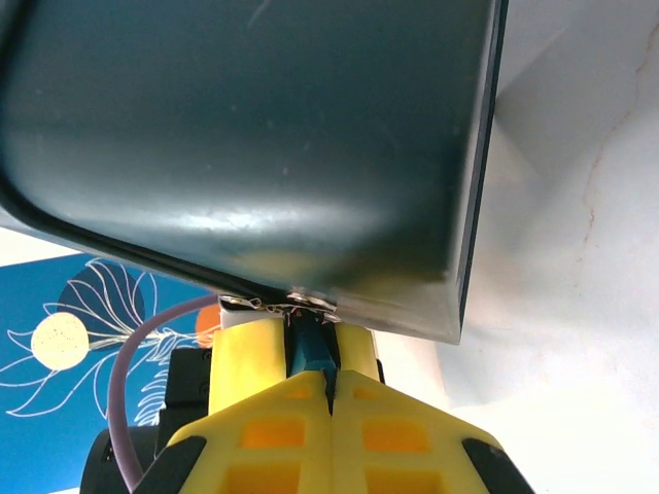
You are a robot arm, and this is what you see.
Point (179, 353) or point (257, 352), farther from camera?
A: point (257, 352)
B: point (179, 353)
Answer: B
Ranking point (545, 71) and the padlock located at (311, 352) by distance from the camera, which comes out farther?
A: point (545, 71)
B: the padlock located at (311, 352)
Answer: A
Depth comparison between point (59, 463) and point (437, 446): which is farther?
A: point (437, 446)
B: point (59, 463)
Answer: B
Tell me how far into the scene point (219, 197) sits, measured from the camera.
A: 5.1 cm
B: 8.5 cm
Answer: A
Camera-to-point (60, 328) range?
A: 73.0 cm
B: 34.0 cm
Answer: A
